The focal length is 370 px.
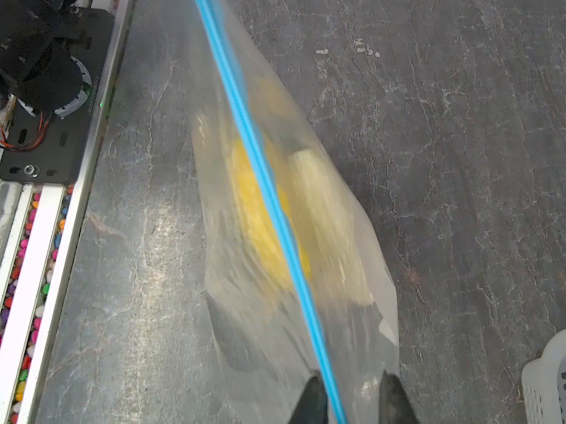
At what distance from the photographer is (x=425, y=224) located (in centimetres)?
39.5

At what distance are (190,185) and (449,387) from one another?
0.329m

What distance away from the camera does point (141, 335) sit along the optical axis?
398mm

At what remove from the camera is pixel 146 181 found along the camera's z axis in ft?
1.415

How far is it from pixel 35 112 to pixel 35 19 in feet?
0.410

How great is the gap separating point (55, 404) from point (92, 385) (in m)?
0.032

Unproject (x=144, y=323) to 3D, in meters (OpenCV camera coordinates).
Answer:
(-0.126, 0.099, 0.400)

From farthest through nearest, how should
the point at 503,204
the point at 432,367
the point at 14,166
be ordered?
the point at 14,166 → the point at 503,204 → the point at 432,367

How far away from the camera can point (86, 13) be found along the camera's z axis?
0.470 m

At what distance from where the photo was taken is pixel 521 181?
39.5cm

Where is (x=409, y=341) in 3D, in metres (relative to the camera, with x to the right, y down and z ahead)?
(0.130, 0.122, 0.372)

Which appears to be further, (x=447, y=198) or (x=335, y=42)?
(x=335, y=42)

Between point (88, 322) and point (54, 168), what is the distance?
0.499 ft

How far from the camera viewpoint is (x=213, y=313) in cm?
39.3

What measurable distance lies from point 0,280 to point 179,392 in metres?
0.202

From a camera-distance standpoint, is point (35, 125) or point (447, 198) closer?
point (447, 198)

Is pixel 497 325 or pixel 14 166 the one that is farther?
pixel 14 166

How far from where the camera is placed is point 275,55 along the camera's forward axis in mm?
454

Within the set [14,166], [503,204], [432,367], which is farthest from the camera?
[14,166]

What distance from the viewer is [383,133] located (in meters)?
0.421

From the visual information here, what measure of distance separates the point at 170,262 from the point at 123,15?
0.937 feet

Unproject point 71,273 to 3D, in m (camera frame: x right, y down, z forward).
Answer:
(-0.200, 0.054, 0.417)

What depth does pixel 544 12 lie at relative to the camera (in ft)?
1.443
